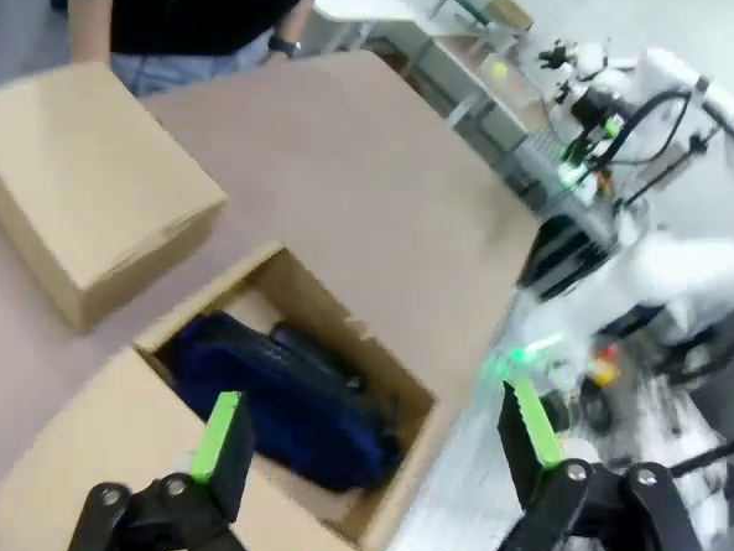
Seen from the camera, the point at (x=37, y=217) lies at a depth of 289 mm.
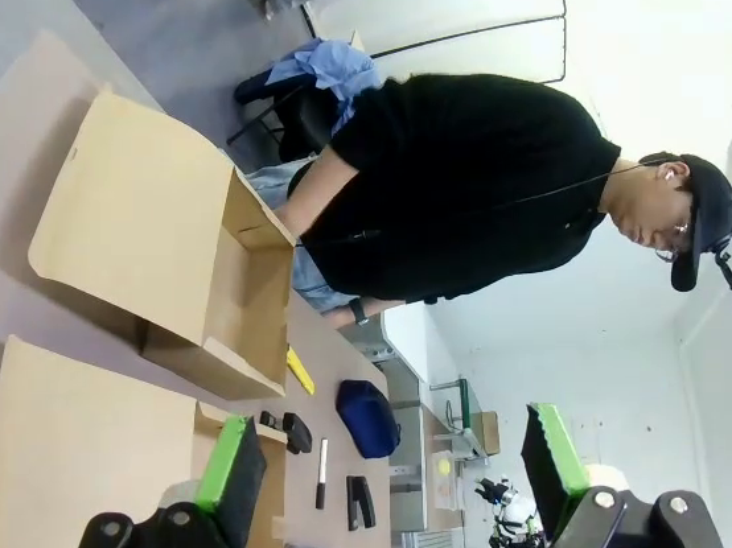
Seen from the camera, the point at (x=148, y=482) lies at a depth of 351 mm.
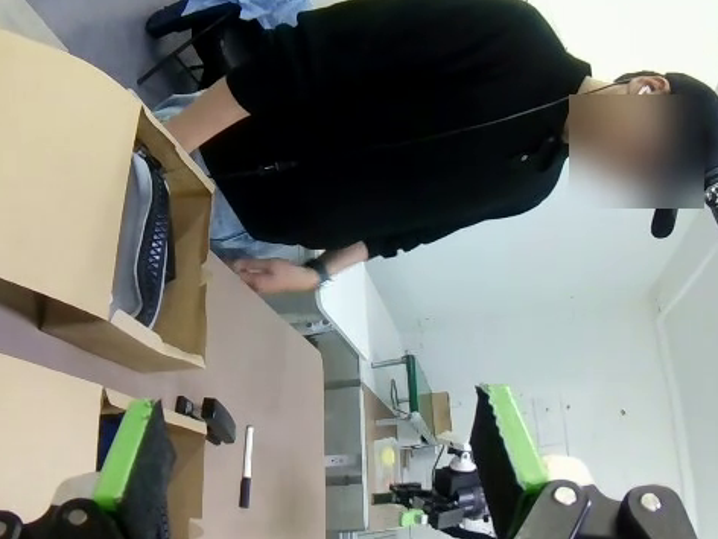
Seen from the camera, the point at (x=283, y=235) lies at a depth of 968 mm.
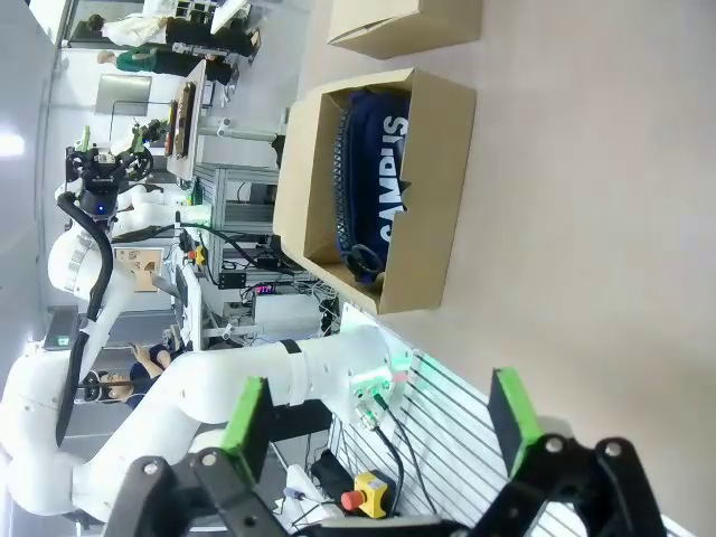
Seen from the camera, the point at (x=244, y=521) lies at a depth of 76 mm.
